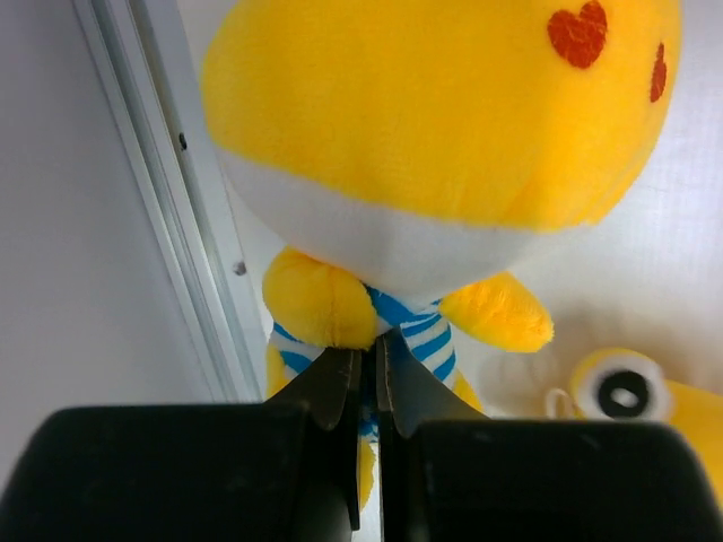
Seen from the camera, of the spot at pixel (697, 351) and the spot at pixel (592, 132) the further one is the spot at pixel (697, 351).
Seen from the camera, of the spot at pixel (350, 388) and the spot at pixel (84, 137) the further one is the spot at pixel (84, 137).
Seen from the camera, of the spot at pixel (314, 355) and the spot at pixel (409, 106) the further one is the spot at pixel (314, 355).
The estimated depth of the spot at pixel (331, 27) from the camera is 0.08 m.
In the real scene, the spot at pixel (697, 351) and the spot at pixel (350, 388) are separated by 0.23 m, point to point.
